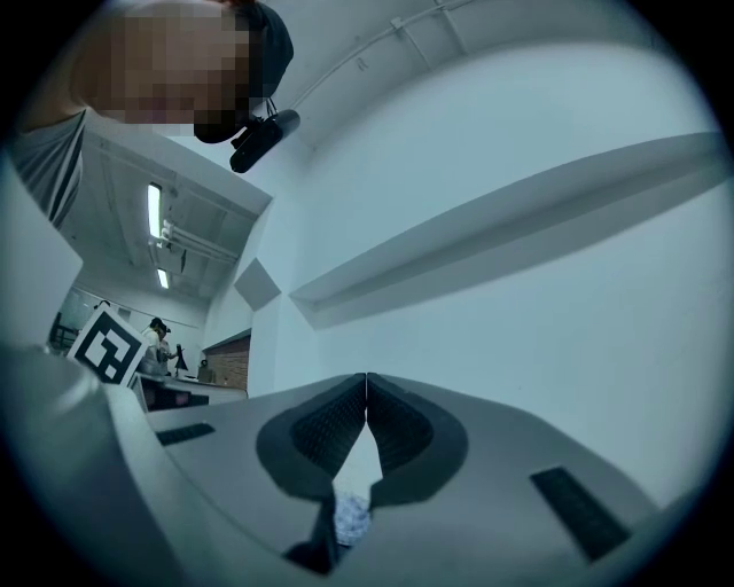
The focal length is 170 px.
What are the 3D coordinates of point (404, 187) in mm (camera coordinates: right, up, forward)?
(119, 318, 478)

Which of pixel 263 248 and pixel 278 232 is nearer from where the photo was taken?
pixel 263 248

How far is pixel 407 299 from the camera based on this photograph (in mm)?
551

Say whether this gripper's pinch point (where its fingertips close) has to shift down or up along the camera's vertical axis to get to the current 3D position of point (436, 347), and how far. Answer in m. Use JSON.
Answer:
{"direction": "down", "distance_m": 0.106}

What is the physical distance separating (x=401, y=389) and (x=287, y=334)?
0.715m

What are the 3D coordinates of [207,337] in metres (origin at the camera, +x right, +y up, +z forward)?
(-3.530, -1.039, 3.003)

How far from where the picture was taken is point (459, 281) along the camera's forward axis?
0.461 meters

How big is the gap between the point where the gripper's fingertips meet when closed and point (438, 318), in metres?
0.426

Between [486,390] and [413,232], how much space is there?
444 mm

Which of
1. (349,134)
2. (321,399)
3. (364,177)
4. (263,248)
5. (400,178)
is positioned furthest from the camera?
(349,134)

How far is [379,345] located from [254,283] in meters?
0.685

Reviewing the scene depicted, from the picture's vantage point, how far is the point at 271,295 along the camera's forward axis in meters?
0.778

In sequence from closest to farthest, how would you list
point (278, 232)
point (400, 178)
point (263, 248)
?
1. point (400, 178)
2. point (263, 248)
3. point (278, 232)

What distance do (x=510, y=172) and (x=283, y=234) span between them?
0.946m

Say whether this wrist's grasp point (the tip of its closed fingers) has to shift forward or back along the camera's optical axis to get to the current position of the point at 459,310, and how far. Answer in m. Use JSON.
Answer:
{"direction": "forward", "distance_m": 0.335}

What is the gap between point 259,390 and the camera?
64.9 centimetres

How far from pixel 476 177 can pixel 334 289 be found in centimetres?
62.8

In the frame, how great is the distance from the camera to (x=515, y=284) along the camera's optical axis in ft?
1.187

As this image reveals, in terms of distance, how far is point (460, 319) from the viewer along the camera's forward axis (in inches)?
17.06

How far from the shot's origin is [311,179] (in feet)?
3.511

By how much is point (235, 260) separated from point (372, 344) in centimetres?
296.5

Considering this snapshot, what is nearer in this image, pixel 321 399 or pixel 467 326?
pixel 321 399

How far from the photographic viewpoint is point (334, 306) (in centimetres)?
76.3

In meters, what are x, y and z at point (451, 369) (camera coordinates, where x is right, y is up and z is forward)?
(0.228, -0.208, 0.409)

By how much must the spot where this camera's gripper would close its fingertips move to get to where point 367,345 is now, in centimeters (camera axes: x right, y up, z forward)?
(1.5, -14.0, 49.0)

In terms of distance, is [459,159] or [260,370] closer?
[459,159]

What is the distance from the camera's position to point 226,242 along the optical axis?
2.450m
